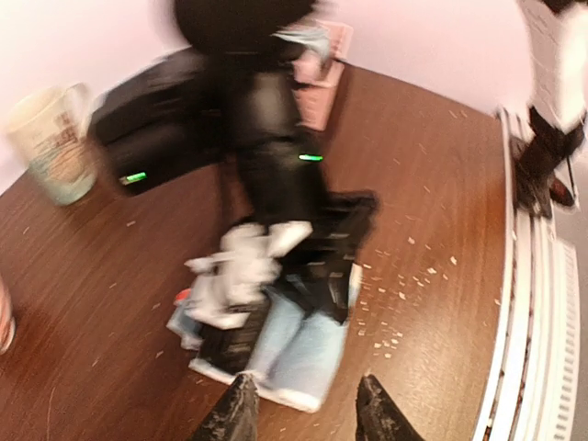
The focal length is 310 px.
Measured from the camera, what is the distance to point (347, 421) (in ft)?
0.713

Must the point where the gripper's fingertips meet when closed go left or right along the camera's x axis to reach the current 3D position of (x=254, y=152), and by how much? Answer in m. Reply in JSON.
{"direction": "left", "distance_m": 0.028}

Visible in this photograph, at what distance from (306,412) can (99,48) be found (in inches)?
26.16

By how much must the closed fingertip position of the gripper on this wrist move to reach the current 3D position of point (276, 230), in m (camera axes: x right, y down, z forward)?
(-0.016, -0.053, 0.087)

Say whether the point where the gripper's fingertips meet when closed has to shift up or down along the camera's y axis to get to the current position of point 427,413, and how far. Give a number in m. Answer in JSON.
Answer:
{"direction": "down", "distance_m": 0.105}

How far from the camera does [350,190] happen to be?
0.363 meters

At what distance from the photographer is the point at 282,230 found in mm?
177

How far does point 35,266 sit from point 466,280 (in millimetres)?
501

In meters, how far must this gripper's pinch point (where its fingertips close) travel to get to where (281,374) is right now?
0.138

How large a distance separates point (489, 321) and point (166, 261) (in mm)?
339

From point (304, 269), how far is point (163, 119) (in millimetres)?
122

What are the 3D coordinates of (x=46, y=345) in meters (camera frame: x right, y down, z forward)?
(-0.263, 0.119, 0.228)

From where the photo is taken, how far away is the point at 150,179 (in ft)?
0.561

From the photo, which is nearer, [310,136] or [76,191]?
[310,136]

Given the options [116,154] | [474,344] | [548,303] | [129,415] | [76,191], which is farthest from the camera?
[76,191]

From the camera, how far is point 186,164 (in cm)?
17.4

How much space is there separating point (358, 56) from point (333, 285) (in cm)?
58.2

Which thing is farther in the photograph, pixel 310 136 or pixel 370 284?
pixel 370 284

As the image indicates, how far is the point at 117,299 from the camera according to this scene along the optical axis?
0.267m

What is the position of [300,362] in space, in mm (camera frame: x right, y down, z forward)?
(-1, 100, 219)

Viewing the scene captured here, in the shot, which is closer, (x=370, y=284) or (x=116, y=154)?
(x=116, y=154)

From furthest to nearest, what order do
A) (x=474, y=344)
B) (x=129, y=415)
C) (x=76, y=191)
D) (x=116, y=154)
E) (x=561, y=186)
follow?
(x=561, y=186)
(x=76, y=191)
(x=474, y=344)
(x=129, y=415)
(x=116, y=154)

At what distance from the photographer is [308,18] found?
0.393 feet

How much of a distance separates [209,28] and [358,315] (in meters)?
0.250

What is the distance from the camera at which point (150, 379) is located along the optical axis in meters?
0.227

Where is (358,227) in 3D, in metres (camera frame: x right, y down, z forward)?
(0.034, -0.002, 0.185)

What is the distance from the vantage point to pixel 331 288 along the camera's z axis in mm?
196
